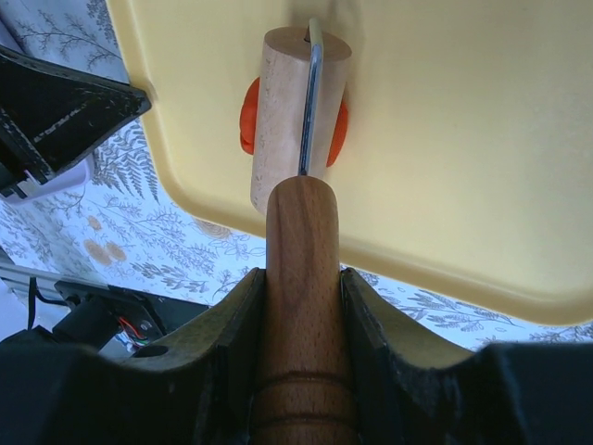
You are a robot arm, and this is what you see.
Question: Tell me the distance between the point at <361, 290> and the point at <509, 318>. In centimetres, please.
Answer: Roughly 19.2 centimetres.

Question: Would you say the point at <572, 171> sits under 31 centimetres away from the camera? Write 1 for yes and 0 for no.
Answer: 1

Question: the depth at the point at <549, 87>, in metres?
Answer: Its depth is about 0.171 metres.

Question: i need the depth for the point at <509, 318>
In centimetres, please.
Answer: Looks like 25.8 centimetres.

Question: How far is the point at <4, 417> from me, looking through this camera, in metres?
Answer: 0.031 metres or so.

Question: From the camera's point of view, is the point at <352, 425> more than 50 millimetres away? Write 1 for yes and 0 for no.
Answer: 1

